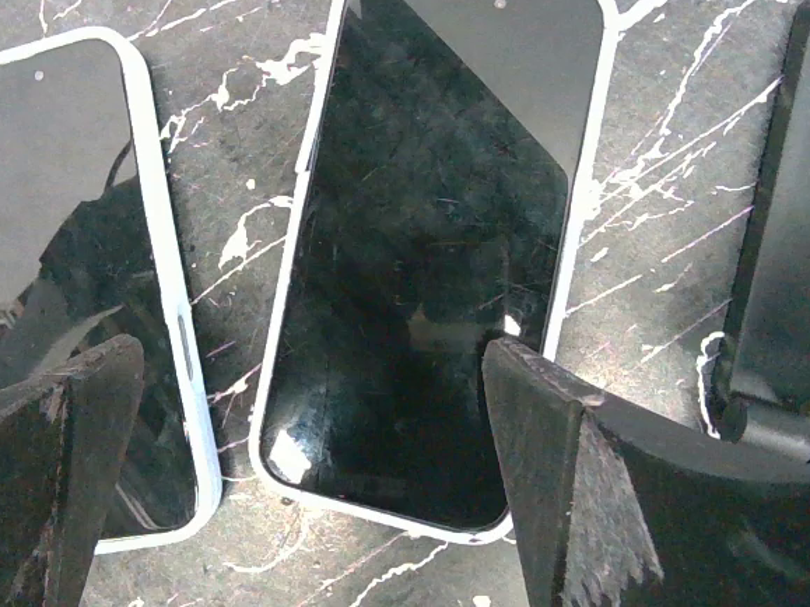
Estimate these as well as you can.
Seen from the wrist camera, the phone @ column 446, row 160 is offset from the fingertips by 3.6 cm to the right.
The along-axis distance from the fingertips to the phone @ column 446, row 160 works out to 4.5 cm.
